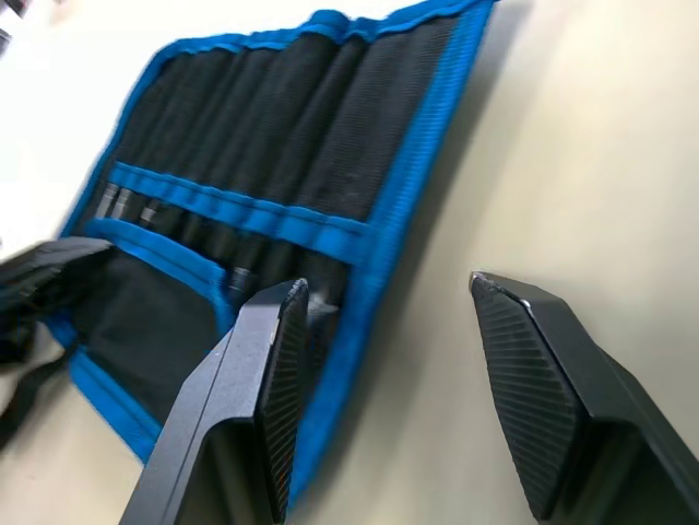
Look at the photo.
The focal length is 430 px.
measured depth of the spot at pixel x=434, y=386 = 10 centimeters.
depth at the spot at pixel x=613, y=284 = 9 centimeters.
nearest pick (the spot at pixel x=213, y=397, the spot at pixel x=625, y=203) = The spot at pixel x=213, y=397.
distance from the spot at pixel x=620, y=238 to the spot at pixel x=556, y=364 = 4 centimeters.
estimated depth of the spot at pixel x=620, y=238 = 9 centimeters.
